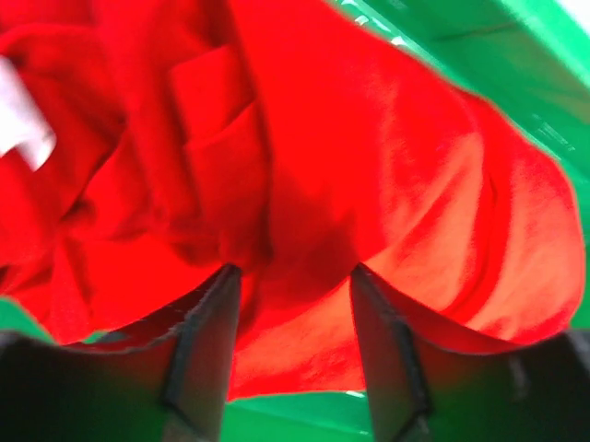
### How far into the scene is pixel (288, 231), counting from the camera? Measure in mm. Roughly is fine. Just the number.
123

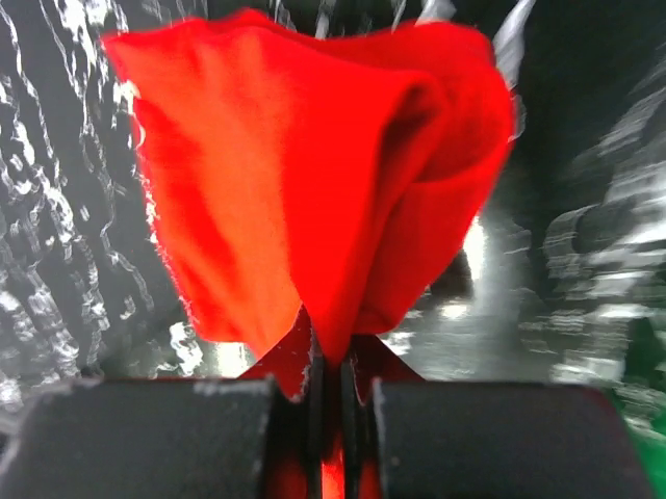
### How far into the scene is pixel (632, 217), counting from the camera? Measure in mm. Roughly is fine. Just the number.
207

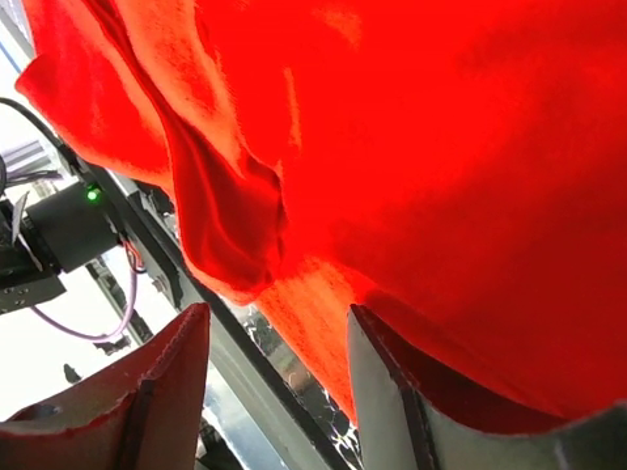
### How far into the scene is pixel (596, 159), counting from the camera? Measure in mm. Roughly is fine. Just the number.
65

